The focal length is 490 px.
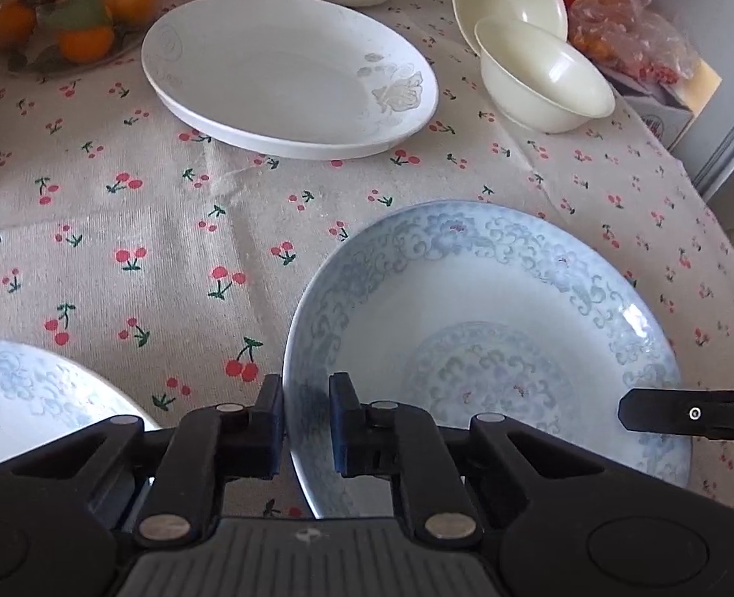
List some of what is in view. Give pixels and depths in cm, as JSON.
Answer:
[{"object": "cherry-print tablecloth", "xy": [129, 221], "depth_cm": 19.6}, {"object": "white plate", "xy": [291, 75], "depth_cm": 28.3}, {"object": "blue-patterned plate", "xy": [493, 351], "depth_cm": 20.3}]

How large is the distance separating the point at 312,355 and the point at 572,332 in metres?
0.124

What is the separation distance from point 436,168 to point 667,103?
67.3 centimetres

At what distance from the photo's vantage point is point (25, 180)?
0.193 m

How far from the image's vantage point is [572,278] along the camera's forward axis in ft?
0.696

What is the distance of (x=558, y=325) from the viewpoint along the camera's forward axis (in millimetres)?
211

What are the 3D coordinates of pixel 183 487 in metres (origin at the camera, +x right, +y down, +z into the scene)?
(-0.028, 0.030, 0.069)

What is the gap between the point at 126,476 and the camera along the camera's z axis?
7.7cm

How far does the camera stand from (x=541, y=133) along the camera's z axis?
12.76 inches

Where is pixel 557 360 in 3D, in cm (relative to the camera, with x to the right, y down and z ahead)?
(8.7, 2.8, 20.5)

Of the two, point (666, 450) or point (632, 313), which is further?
point (632, 313)

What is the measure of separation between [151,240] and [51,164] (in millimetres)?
80

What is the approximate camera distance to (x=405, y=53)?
0.963 ft

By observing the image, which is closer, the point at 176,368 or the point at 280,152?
the point at 176,368

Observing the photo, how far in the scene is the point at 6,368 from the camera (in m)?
0.128

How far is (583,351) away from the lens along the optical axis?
20.6cm

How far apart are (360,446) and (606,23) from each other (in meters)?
0.763

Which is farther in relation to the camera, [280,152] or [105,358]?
[280,152]
